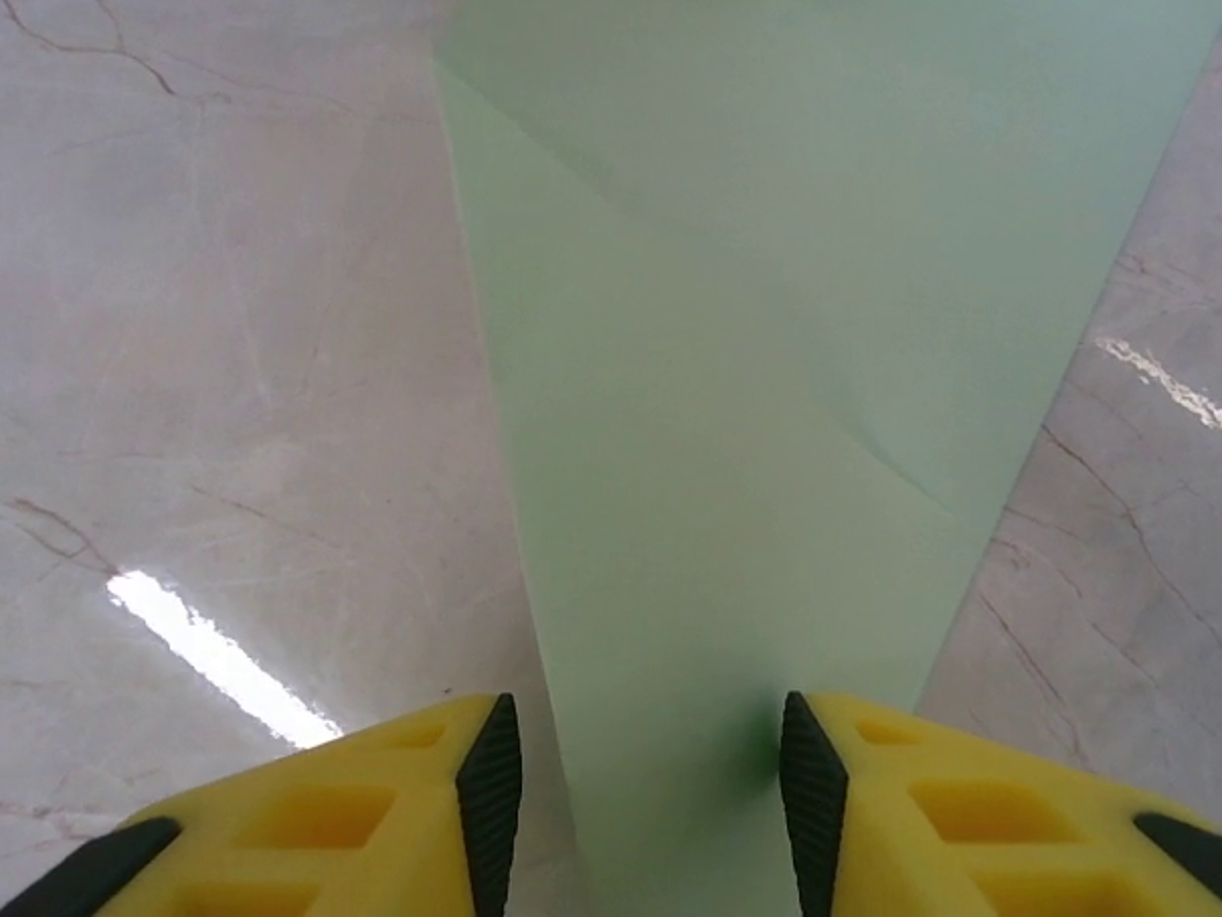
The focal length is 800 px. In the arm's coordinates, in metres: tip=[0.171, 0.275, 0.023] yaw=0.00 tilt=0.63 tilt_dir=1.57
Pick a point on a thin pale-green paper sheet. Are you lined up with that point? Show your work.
Thin pale-green paper sheet: at (802, 199)
Going straight down, the gripper lands at: (650, 710)
Offset right in the picture ≈ 0.023 m
Offset up in the picture ≈ 0.073 m
Picture right, in the arm's axes = (cos(yaw), sin(yaw)) = (cos(0.00), sin(0.00)) = (1.000, 0.000)
Picture up, in the arm's axes = (-sin(yaw), cos(yaw)) = (0.000, 1.000)
Move = offset right × picture right + offset up × picture up = 0.023 × (1.000, 0.000) + 0.073 × (0.000, 1.000) = (0.023, 0.073) m
New position = tip + move = (0.171, 0.275) + (0.023, 0.073) = (0.194, 0.348) m
Distance to move = √(0.023² + 0.073²) = 0.077 m
Lined up (within 0.02 m)? 0.077 ≥ 0.02, so no
